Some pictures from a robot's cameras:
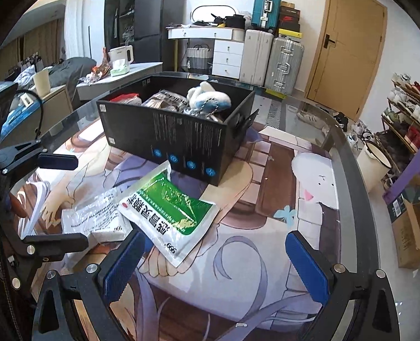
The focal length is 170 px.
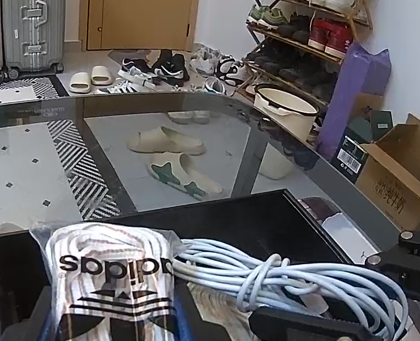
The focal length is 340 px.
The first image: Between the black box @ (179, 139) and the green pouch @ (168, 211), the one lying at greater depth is the black box.
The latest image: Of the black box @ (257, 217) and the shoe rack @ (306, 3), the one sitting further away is the shoe rack.
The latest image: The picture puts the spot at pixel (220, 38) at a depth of 242 cm.
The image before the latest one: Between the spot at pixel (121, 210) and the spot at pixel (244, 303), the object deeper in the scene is the spot at pixel (121, 210).
